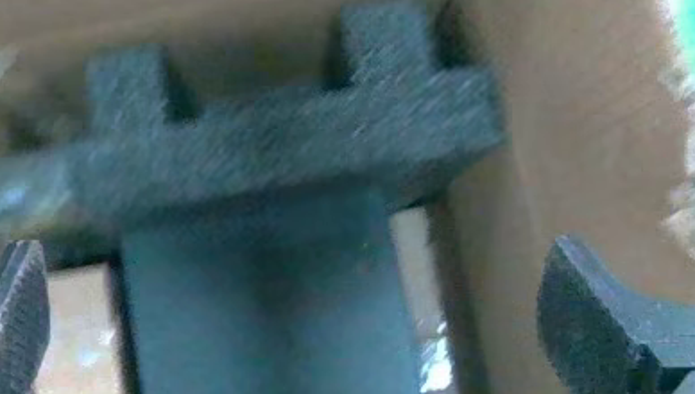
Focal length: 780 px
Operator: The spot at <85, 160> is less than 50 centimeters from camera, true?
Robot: Yes
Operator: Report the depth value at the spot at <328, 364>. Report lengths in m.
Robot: 0.365 meters, roughly.
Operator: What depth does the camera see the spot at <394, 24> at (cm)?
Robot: It's about 34.3 centimeters away.
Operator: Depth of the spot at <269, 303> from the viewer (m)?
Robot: Depth: 0.364 meters.
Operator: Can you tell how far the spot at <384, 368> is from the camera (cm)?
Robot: Estimated at 36.9 centimeters.
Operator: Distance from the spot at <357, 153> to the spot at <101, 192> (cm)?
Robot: Estimated: 10.6 centimeters.
